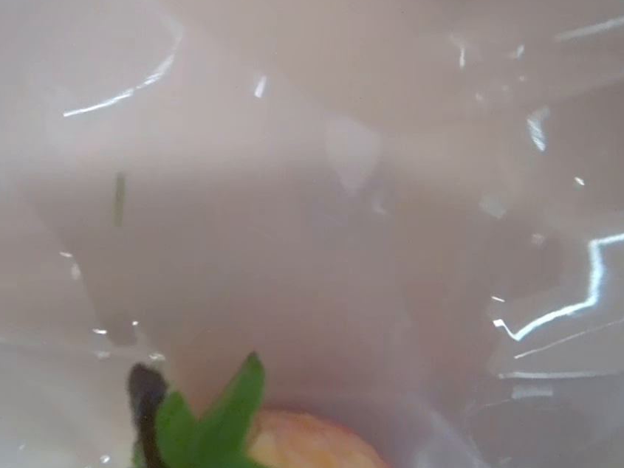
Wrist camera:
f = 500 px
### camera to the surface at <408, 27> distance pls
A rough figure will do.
7 centimetres

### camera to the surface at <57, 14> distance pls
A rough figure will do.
6 centimetres

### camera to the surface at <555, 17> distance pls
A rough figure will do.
7 centimetres

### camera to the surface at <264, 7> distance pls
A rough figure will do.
6 centimetres

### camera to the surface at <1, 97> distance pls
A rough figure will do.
6 centimetres

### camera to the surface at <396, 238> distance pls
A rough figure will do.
8 centimetres

